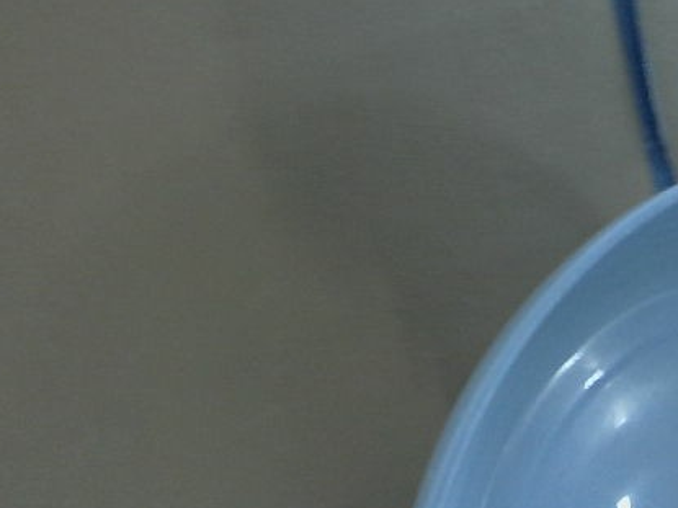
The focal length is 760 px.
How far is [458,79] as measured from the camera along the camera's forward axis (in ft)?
0.89

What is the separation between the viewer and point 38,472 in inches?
8.87

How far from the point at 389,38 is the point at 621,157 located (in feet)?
0.36

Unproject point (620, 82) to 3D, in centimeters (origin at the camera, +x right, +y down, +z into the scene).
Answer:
(11.1, -6.8, 29.9)

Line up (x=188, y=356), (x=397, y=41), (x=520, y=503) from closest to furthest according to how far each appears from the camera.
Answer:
(x=520, y=503) < (x=188, y=356) < (x=397, y=41)

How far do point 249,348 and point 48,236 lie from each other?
0.233 ft

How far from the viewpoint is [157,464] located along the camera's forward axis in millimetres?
239

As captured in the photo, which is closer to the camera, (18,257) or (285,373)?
(18,257)

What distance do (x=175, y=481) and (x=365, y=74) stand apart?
14.7cm

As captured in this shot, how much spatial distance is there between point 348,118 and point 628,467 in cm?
13.8

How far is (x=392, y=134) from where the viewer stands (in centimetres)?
26.3

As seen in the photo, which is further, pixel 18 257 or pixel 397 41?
pixel 397 41

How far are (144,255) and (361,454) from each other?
10.2cm

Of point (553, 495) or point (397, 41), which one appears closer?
point (553, 495)

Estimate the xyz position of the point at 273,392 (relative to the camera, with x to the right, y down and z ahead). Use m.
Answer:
(-0.022, 0.046, 0.252)

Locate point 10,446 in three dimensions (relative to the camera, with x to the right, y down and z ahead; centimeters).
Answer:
(-9.6, 5.6, 22.2)

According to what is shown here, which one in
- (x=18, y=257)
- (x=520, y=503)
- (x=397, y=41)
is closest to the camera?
(x=520, y=503)

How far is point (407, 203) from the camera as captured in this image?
266mm

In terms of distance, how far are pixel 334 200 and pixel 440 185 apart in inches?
1.62

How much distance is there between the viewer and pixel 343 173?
257mm

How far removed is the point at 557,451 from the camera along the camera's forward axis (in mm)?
185

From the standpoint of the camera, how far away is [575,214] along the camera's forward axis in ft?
0.97

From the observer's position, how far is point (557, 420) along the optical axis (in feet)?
0.61
